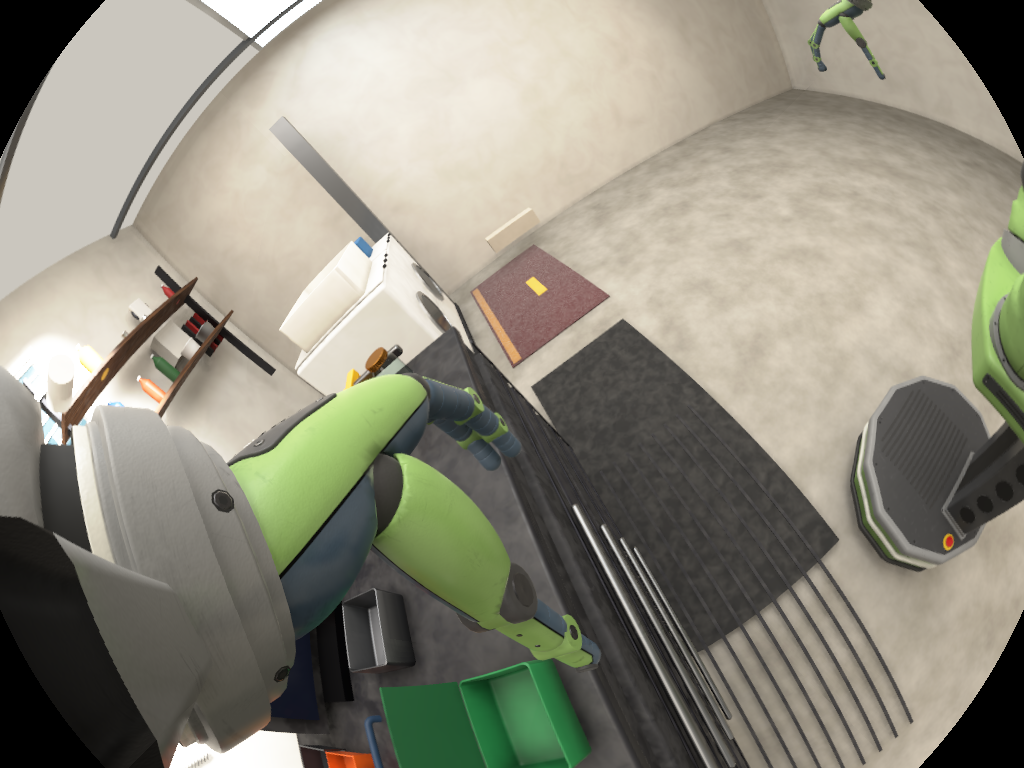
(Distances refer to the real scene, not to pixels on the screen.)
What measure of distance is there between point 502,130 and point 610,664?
3522mm

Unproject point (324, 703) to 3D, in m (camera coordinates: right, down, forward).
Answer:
(-0.352, 0.599, 0.355)

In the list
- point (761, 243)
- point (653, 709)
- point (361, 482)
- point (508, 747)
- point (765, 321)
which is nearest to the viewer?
point (361, 482)

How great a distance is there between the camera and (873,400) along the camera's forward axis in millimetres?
795

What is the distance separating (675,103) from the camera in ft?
8.64

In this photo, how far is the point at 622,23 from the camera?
1932 millimetres

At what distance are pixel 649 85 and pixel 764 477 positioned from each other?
397.7 cm

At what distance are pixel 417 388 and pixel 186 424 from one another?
2.89m

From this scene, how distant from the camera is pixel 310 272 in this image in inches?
108.60

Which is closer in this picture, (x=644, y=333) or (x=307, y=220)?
(x=644, y=333)

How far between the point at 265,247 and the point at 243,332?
98.9 centimetres

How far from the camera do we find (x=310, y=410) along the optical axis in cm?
7.6

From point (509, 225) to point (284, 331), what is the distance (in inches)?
82.01

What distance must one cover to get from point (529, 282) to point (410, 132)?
1.78 meters

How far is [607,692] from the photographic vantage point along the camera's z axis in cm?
25.2

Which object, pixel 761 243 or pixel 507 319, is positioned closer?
pixel 761 243

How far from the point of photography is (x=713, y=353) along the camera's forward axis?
139.7 cm

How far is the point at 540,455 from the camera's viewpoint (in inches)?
27.39

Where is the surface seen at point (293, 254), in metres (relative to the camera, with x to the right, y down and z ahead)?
(-2.090, -1.239, 2.591)

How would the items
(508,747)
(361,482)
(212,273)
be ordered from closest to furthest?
(361,482)
(508,747)
(212,273)

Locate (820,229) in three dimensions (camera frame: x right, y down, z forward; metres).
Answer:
(1.932, -0.967, 1.318)

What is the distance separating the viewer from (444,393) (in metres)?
0.14

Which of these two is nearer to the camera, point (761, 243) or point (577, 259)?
point (761, 243)
